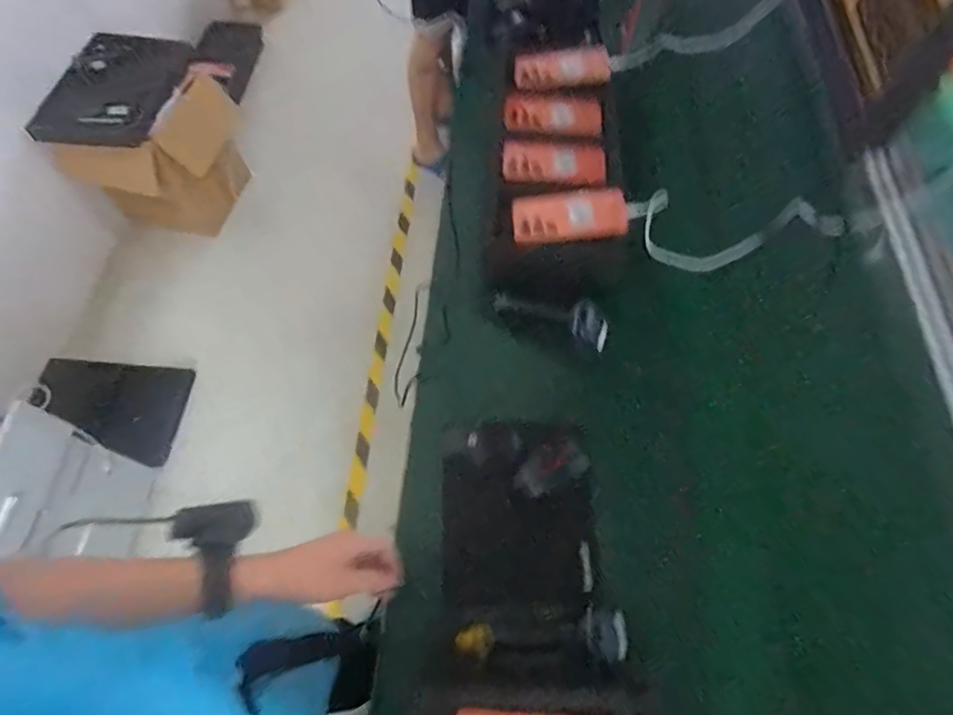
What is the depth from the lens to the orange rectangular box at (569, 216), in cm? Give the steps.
Opposite edges: (511, 221), (628, 210)
Physical size parallel to the image plane ≈ 17.8 cm
Apparent size = √((628 − 511)² + (221 − 210)²) = 118 px
Focal length ≈ 510 px
Distance = focal length × physical size ÷ apparent size = 510 × 17.8 ÷ 118 = 76.9 cm
